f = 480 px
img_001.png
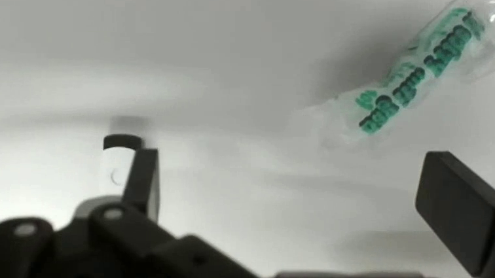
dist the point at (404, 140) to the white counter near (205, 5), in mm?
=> 115 mm.
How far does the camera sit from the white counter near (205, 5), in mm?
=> 216 mm.
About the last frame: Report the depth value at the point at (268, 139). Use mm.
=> 232 mm.
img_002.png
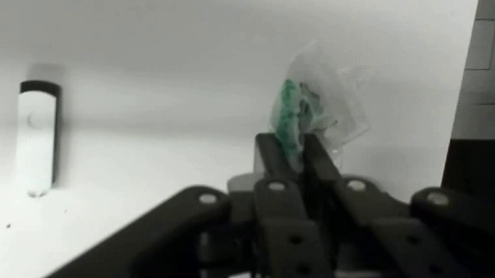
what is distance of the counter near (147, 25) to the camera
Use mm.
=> 232 mm.
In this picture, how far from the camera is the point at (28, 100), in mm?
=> 222 mm.
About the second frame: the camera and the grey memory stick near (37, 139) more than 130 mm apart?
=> Yep.
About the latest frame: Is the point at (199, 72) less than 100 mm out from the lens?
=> Nope.
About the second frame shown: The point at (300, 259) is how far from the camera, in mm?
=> 92 mm.
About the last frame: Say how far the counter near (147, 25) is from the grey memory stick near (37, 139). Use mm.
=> 78 mm.
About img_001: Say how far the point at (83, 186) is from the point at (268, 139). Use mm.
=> 92 mm.
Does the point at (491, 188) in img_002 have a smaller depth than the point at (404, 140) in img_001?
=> Nope.
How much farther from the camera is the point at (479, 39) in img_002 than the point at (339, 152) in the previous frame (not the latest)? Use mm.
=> 637 mm.
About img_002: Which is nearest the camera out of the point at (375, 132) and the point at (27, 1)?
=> The point at (27, 1).
